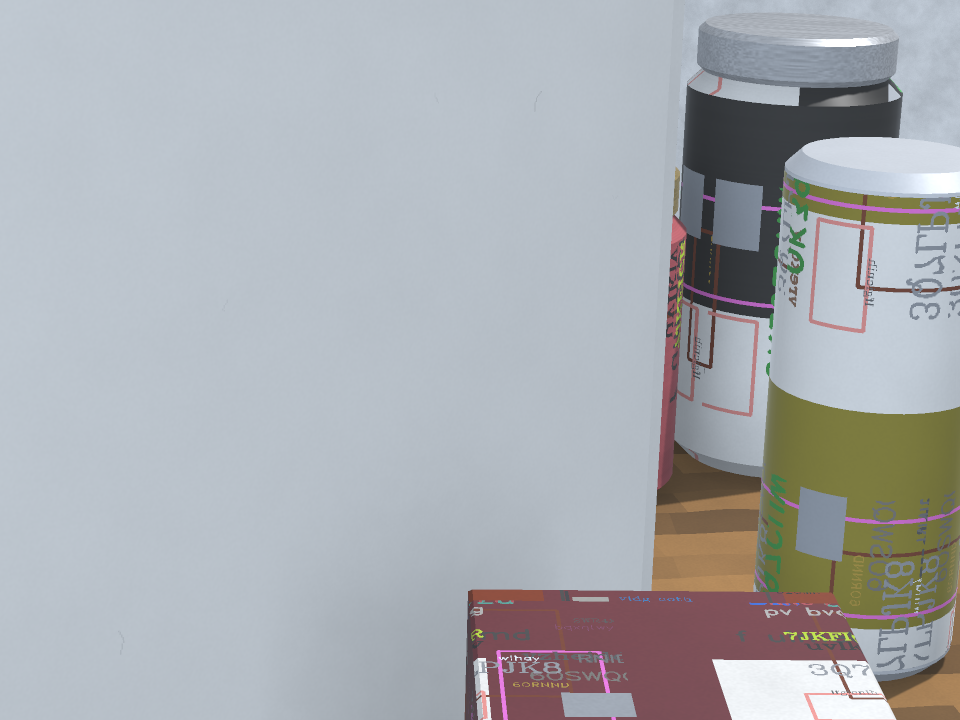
| true distance the can at pixel 867,395 to the surface at 470,135 (millimetres) | 153 |
| farther from lens, the can at pixel 867,395 or the surface at 952,130 | surface at 952,130 |
| the surface at 548,570 depth (from camera) (millimetres) | 430 |
| the surface at 483,382 depth estimate (millimetres) | 404 |
| the surface at 689,75 ↔ the surface at 483,382 distance (millimetres) | 3014 |
| farther item, the surface at 861,243 vs the surface at 689,75 | surface at 689,75 |
